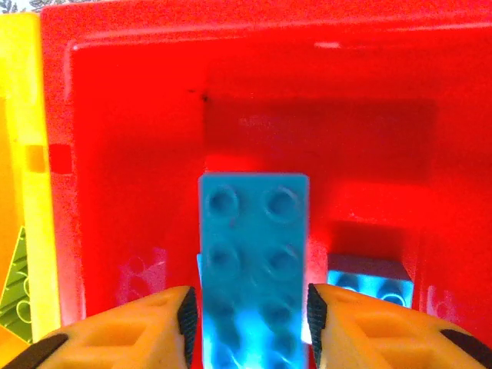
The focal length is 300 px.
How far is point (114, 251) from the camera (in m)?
0.083
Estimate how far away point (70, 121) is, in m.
0.070
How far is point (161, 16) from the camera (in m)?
0.062
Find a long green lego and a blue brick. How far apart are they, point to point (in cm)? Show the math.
Long green lego: pixel (14, 301), depth ≈ 15.9 cm
Blue brick: pixel (254, 214), depth ≈ 8.3 cm
Offset in the image plane ≈ 13.9 cm
Depth offset = 15.9 − 8.3 = 7.6 cm
Distance = √(offset in the image plane² + depth offset²) = √(13.9² + 7.6²) = 15.8 cm
